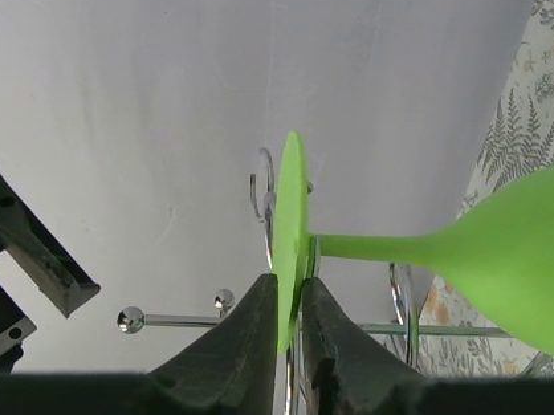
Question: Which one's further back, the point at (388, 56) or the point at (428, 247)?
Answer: The point at (388, 56).

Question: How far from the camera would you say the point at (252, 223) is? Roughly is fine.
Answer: ~25 inches.

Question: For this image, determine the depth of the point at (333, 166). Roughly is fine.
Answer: ~23 inches.

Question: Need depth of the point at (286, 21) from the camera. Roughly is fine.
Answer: ~20 inches.

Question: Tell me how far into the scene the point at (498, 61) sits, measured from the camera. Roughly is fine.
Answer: ~19 inches.

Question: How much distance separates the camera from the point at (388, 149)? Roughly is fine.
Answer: ~23 inches.

